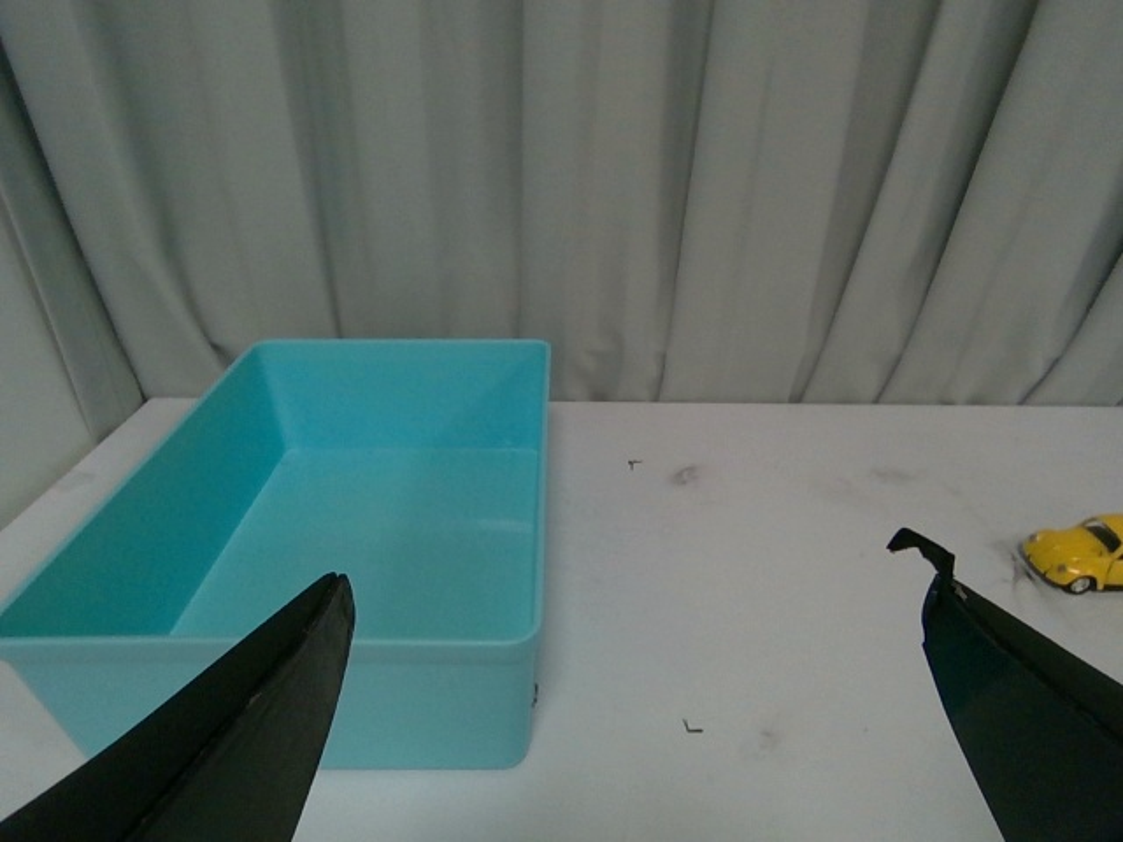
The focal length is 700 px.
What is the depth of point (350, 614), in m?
0.102
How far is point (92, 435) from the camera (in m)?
0.609
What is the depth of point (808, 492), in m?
0.573
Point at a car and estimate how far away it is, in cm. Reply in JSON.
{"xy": [1080, 555], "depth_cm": 46.3}
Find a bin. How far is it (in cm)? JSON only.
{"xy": [439, 702], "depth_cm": 32.0}
